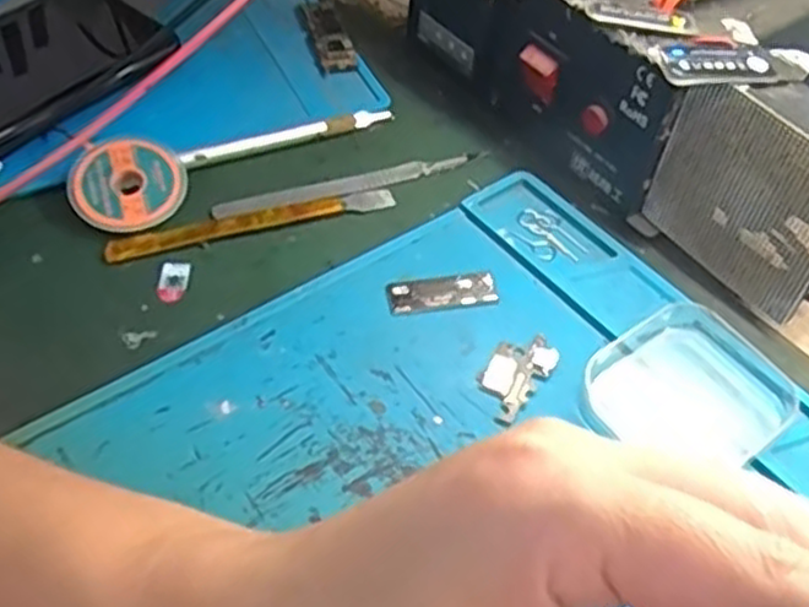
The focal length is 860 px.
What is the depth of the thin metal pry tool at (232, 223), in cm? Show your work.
Opposite edges: (102, 254), (391, 195)
Physical span across the view ≈ 12.4 cm
Apparent span = sqrt((391 - 102)^2 + (254 - 195)^2) = 295 px
Depth = focal length * physical span / apparent span = 860 * 12.4 / 295 = 36.1 cm
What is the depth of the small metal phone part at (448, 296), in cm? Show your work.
Opposite edges: (386, 300), (495, 286)
Physical span across the view ≈ 4.4 cm
Apparent span = sqrt((495 - 386)^2 + (300 - 286)^2) = 110 px
Depth = focal length * physical span / apparent span = 860 * 4.4 / 110 = 34.4 cm
